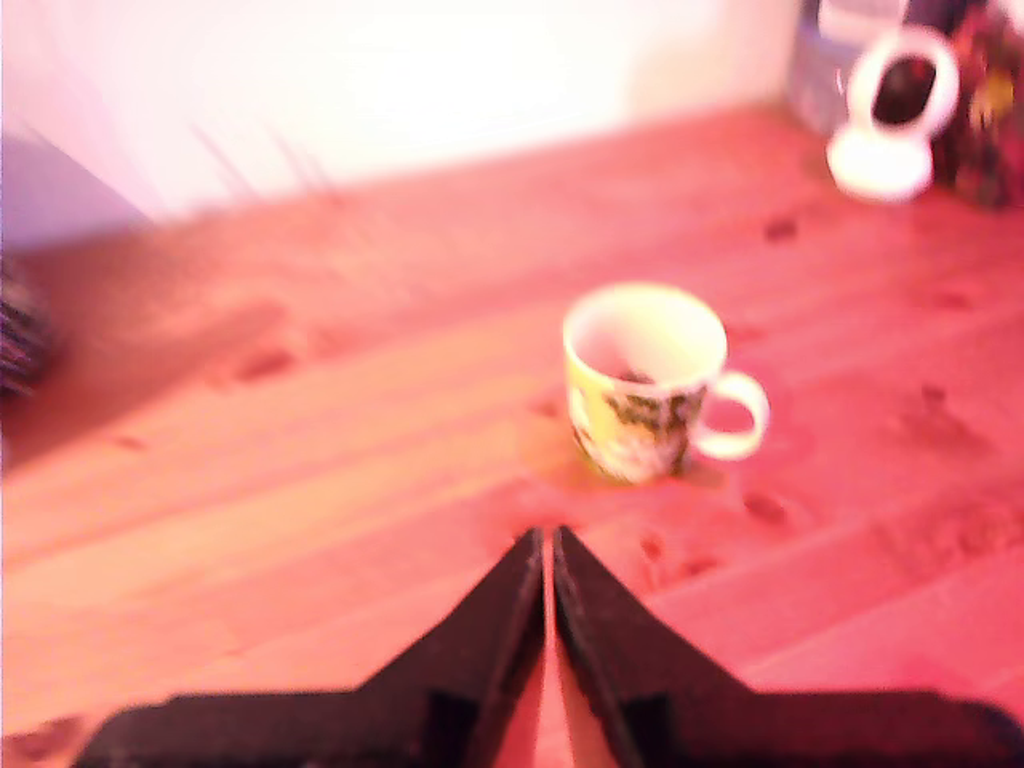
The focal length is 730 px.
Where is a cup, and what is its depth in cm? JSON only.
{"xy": [645, 344], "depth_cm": 41.2}
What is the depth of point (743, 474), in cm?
40.6
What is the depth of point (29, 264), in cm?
58.2
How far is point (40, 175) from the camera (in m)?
0.57
